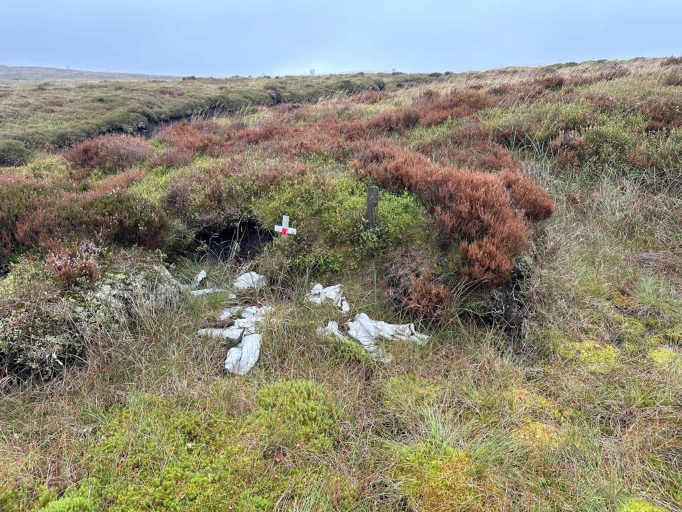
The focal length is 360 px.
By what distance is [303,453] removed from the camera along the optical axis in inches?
102

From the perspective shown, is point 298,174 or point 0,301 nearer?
point 0,301

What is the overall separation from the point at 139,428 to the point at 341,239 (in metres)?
3.23

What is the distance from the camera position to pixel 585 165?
261 inches

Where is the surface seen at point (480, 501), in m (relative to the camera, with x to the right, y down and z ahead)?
(0.87, 1.53, 2.25)

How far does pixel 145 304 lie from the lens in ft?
12.5

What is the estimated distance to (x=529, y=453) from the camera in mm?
2557

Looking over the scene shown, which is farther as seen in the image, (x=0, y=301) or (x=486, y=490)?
(x=0, y=301)

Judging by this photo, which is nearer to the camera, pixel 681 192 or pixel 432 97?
pixel 681 192

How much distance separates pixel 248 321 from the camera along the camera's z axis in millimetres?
3979

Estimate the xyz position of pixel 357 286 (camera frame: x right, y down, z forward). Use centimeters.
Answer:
(21, 38, 455)

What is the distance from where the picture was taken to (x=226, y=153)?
9.41 meters

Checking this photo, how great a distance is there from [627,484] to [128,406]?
12.0 feet

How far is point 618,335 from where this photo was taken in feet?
12.2

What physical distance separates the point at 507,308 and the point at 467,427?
1.68 meters

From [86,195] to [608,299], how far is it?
294 inches

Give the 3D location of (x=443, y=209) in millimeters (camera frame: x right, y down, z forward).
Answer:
(1397, -632, 4930)

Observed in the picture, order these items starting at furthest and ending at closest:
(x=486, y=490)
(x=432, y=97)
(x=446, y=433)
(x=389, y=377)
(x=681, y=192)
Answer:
(x=432, y=97), (x=681, y=192), (x=389, y=377), (x=446, y=433), (x=486, y=490)

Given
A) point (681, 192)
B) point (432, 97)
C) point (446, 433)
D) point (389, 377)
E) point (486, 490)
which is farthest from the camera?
point (432, 97)

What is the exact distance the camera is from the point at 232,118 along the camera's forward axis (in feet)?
49.3

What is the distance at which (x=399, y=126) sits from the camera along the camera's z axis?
33.4ft

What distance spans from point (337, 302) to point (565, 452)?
2507 millimetres

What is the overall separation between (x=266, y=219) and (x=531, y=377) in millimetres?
4080
